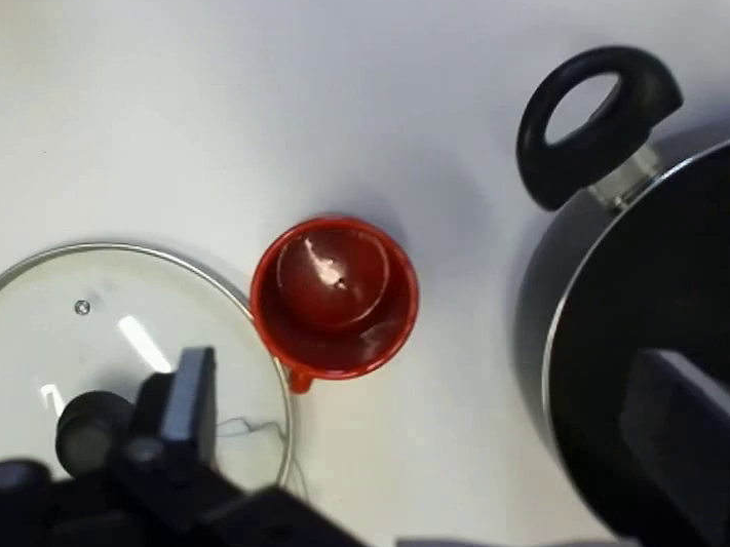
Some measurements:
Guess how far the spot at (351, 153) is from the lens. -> Approximately 48.2cm.
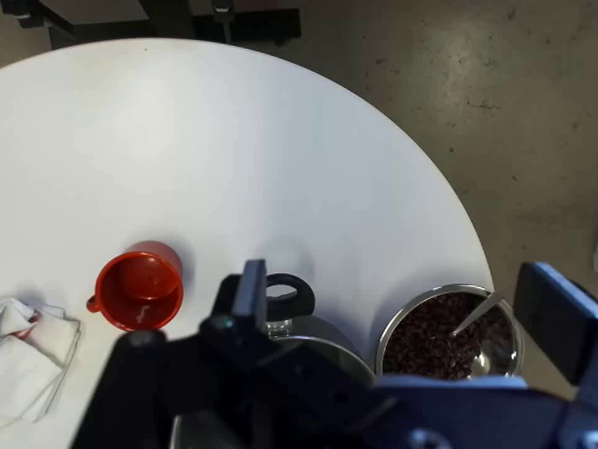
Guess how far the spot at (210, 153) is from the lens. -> Approximately 56.1cm.
